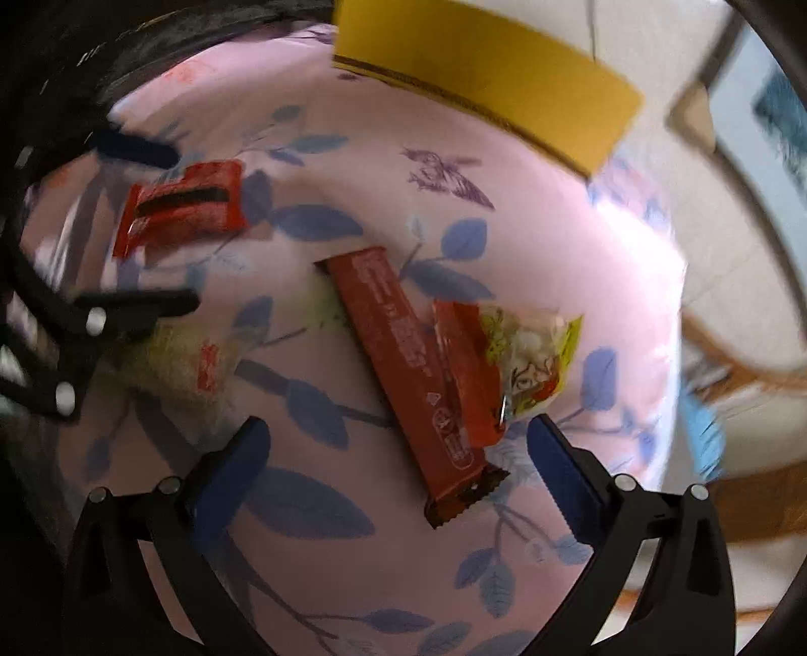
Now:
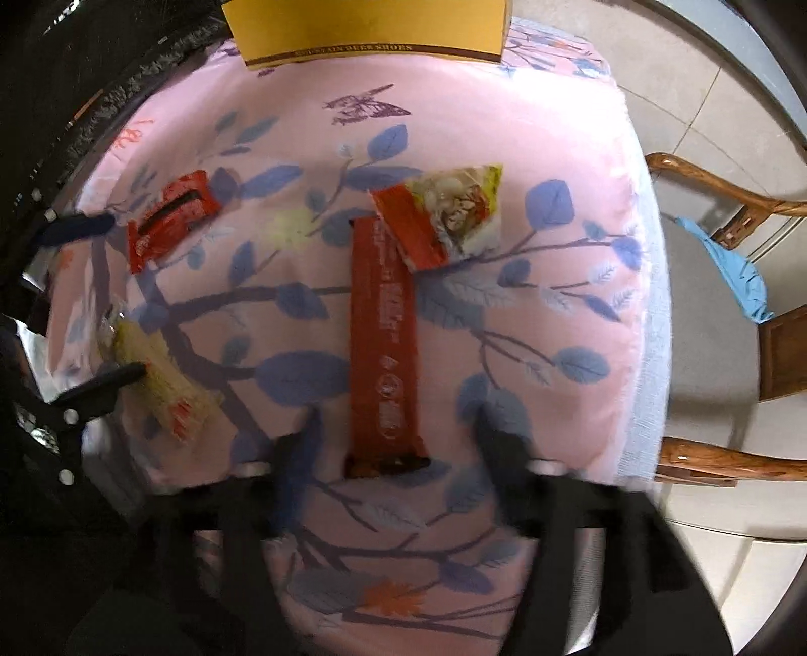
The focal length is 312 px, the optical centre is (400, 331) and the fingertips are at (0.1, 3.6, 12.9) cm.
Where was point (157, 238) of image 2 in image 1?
[157, 230]
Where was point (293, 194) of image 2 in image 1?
[340, 257]
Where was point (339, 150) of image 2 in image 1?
[409, 222]
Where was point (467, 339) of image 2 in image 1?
[488, 514]
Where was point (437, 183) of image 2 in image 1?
[516, 333]
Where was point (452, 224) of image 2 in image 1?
[518, 391]
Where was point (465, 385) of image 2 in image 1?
[472, 557]
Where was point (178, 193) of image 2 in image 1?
[201, 183]
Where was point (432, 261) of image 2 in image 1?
[486, 432]
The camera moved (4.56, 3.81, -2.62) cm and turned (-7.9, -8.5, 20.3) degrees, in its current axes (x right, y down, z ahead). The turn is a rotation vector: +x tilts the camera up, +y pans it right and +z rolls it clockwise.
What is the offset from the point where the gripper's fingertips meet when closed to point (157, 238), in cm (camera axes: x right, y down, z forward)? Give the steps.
Match in image 1: (157, 230)
Lens distortion: too large to triangulate
Estimated depth ≈ 16.1 cm
Right of the camera ≈ -17.0 cm
Down from the camera ≈ -6.5 cm
From the fingertips = (right, down, depth) - fingertips = (-17.0, -6.5, 16.1) - (0.1, 3.6, 12.9) = (-17.1, -10.1, 3.2) cm
Between the fingers? no
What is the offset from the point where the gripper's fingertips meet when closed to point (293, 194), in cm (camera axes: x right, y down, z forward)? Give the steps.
Match in image 1: (340, 257)
Lens distortion: too large to triangulate
Estimated depth ≈ 17.7 cm
Right of the camera ≈ -6.8 cm
Down from the camera ≈ -8.8 cm
From the fingertips = (right, down, depth) - fingertips = (-6.8, -8.8, 17.7) - (0.1, 3.6, 12.9) = (-6.9, -12.4, 4.8) cm
Between the fingers? no
